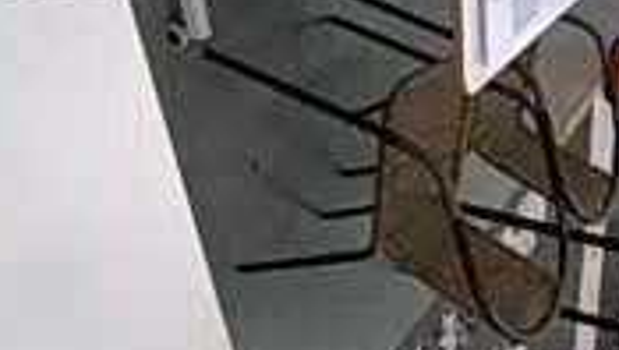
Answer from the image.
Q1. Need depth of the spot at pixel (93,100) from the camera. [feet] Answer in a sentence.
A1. In camera coordinates, the spot at pixel (93,100) has a depth of 1.7 ft.

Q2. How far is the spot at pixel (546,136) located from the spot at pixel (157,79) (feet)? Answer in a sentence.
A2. A straight line from the spot at pixel (546,136) to the spot at pixel (157,79) would be 2.9 ft long.

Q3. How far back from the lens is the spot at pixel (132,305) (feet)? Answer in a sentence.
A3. The spot at pixel (132,305) sits 1.9 ft from the camera.

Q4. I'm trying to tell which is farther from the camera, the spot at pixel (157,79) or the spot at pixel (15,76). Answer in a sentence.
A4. Measured from the camera, the farther of the spot at pixel (157,79) and the spot at pixel (15,76) is the spot at pixel (157,79).

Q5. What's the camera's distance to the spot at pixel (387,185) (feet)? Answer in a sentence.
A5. The depth of the spot at pixel (387,185) is 5.2 ft.

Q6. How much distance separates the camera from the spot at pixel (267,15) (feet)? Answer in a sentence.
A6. The spot at pixel (267,15) has a depth from the camera of 6.1 ft.

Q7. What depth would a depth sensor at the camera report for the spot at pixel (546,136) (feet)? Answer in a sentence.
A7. In camera coordinates, the spot at pixel (546,136) has a depth of 5.9 ft.

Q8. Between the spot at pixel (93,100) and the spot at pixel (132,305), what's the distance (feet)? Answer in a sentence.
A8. Going straight from the spot at pixel (93,100) to the spot at pixel (132,305) covers 0.5 ft.

